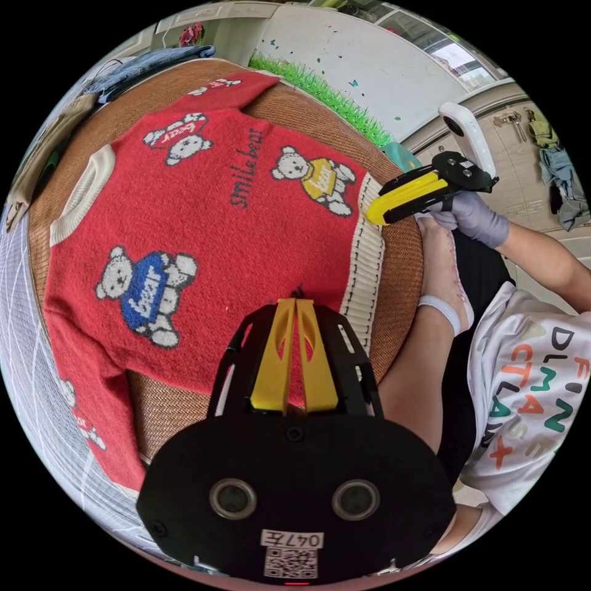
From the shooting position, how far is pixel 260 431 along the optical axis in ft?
0.156

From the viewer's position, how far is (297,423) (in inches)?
1.98

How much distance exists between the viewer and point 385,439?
0.142 feet

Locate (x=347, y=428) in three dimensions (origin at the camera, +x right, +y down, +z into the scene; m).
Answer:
(0.017, 0.043, 0.048)

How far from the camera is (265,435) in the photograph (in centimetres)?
4.6

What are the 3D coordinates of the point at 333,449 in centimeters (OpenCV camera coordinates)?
(1.2, 4.7, 4.2)

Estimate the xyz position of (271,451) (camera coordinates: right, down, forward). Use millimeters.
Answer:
(-8, 47, 42)

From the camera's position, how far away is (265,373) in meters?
0.073

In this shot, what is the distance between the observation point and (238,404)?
2.36 inches

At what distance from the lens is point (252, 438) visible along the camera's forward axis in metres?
0.045

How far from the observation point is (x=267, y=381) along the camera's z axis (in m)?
0.070

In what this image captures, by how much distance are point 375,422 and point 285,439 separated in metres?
0.032

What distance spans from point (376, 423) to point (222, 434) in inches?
2.11

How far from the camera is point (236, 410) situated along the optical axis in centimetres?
5.8
